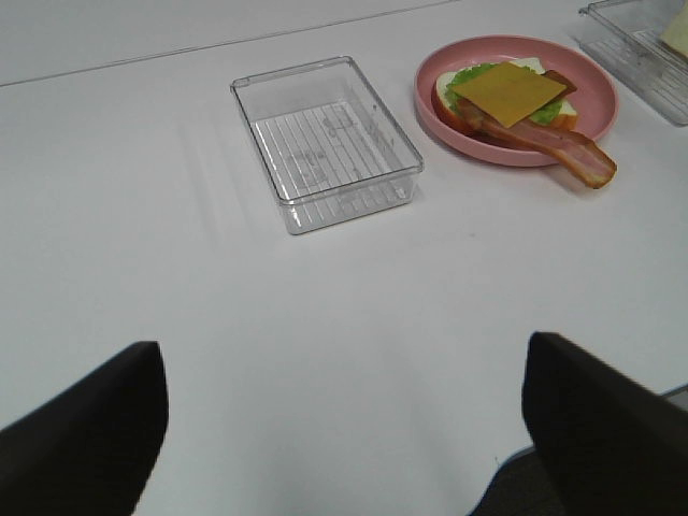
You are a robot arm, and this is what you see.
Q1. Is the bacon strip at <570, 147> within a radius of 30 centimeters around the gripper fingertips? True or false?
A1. false

